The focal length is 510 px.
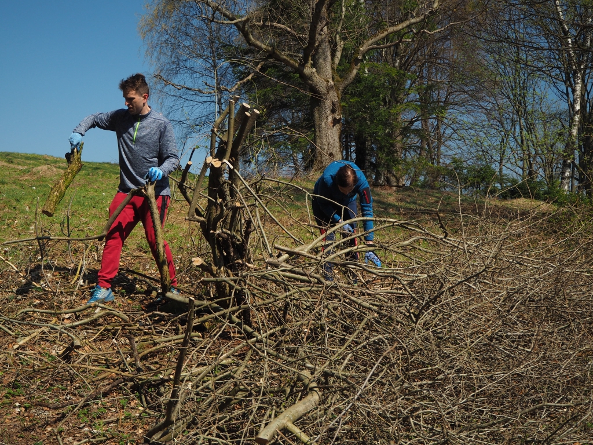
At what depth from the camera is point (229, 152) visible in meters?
3.59

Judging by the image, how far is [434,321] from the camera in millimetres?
2921

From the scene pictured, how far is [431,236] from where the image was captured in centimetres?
388

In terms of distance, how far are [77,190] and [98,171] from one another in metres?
3.47

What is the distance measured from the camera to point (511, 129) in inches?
556

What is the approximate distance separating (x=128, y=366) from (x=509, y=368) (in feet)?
7.96

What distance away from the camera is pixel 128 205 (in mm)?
4324

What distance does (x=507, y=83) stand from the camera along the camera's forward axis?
13.7m

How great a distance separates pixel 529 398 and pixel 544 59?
396 inches

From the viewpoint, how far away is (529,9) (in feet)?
32.4

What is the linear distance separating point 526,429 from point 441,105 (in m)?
14.2

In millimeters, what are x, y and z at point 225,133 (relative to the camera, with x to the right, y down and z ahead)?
(-527, -661, 3764)

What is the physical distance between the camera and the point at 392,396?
2.64 metres

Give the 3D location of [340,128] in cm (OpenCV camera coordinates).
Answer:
(110, -233, 1271)

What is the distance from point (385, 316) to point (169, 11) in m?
13.6

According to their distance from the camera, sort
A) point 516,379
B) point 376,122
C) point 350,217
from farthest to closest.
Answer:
point 376,122 > point 350,217 > point 516,379

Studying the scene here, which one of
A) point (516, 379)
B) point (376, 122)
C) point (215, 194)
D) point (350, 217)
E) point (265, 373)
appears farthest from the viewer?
point (376, 122)

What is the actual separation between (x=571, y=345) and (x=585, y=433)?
0.71 meters

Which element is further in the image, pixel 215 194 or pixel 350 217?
pixel 350 217

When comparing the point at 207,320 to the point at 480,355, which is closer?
the point at 480,355

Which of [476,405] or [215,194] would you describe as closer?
[476,405]

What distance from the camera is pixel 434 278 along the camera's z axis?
344cm

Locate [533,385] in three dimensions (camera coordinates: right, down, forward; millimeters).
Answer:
(1355, 932, 2938)
